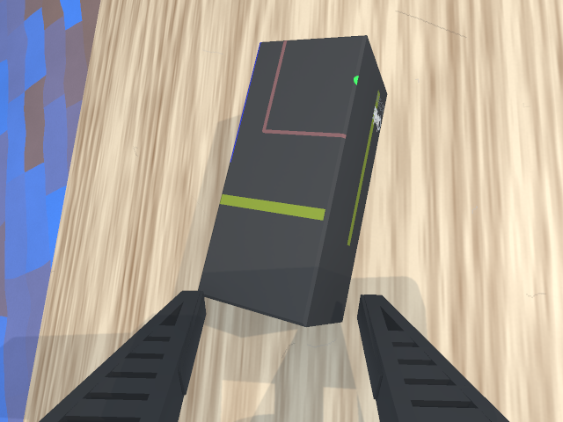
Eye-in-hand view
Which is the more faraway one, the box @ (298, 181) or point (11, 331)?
point (11, 331)
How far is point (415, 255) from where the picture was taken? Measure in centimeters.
approximately 11.8 centimetres
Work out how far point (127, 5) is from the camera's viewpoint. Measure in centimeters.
approximately 20.4 centimetres
